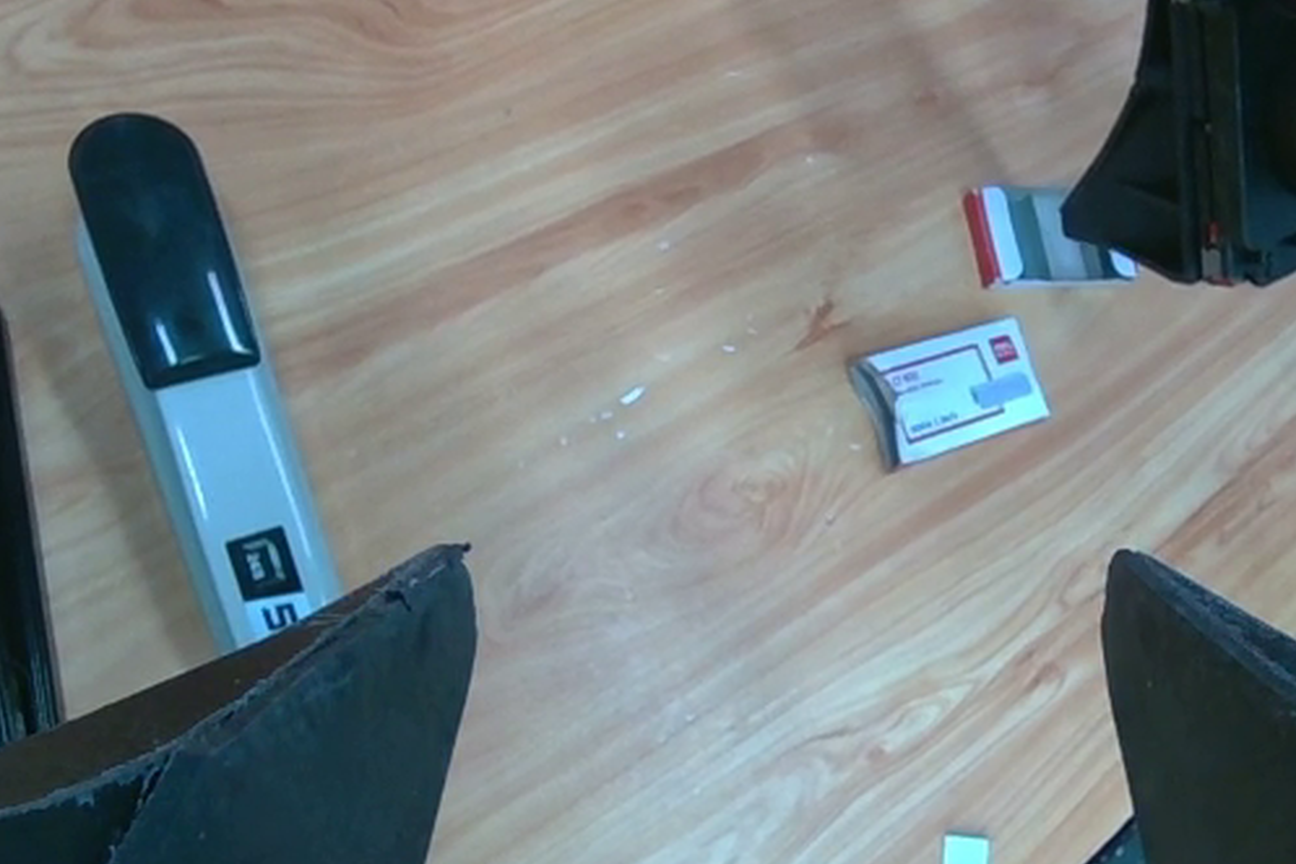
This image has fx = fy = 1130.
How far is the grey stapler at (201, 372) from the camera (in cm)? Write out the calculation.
True size ≈ 3.2 cm
Endpoints: (127, 397), (263, 352)
Apparent size = √((263 − 127)² + (397 − 352)²) = 143 px
Distance from the camera = focal length × true size ÷ apparent size = 1130 × 3.2 ÷ 143 = 25.3 cm
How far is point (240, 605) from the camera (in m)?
0.258
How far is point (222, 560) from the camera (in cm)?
25.7
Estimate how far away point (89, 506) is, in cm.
28.4
